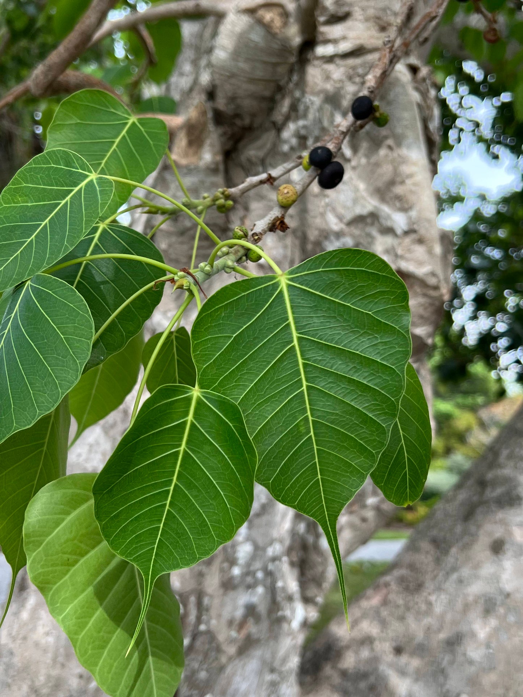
1. Hey, how wide's the green leaf @ 312,374? A rough figure will do.
roughly 9 cm
2. Estimate how far from the lens the green stem @ 113,256 is. A rough figure will do.
37 cm from the camera.
3. I'd like to know the distance between the green stem @ 113,256 and the leaf midrib @ 304,387. A rough figure will do.
Around 12 cm.
4. The green leaf @ 312,374, length end to end? A rough figure will do.
It's 16 cm long.
